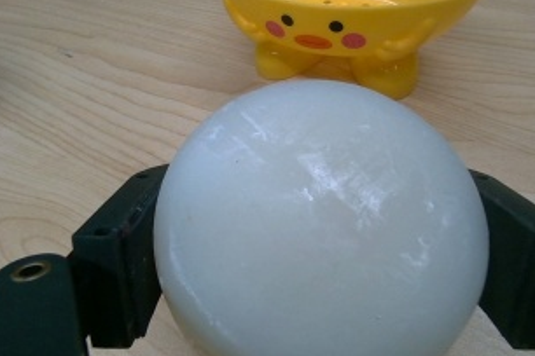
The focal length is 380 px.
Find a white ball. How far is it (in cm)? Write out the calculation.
Location: (320, 225)
Edges: (154, 232), (486, 232)
Size in pixels = 486 - 154 = 332 px
True size ≈ 6.5 cm
Distance from the camera = focal length · true size / size in pixels = 380 · 6.5 / 332 = 7.4 cm
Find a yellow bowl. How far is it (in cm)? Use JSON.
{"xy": [357, 13], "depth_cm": 14.7}
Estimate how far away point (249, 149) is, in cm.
7.4
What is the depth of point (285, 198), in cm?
7.0
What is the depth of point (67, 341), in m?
0.050
